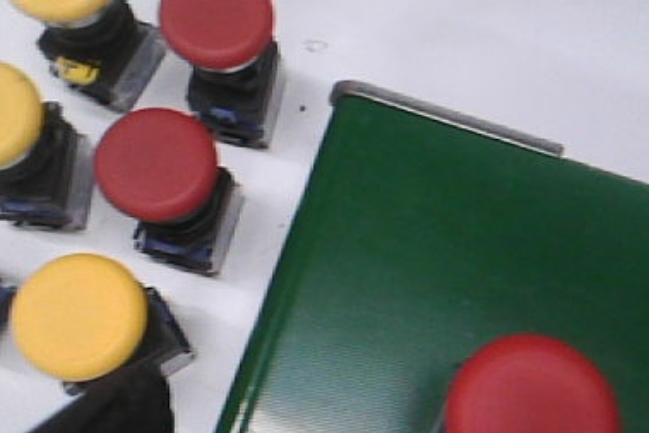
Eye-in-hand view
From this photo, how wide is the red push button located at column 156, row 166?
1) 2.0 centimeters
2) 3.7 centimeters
2
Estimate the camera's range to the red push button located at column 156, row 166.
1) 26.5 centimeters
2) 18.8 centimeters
1
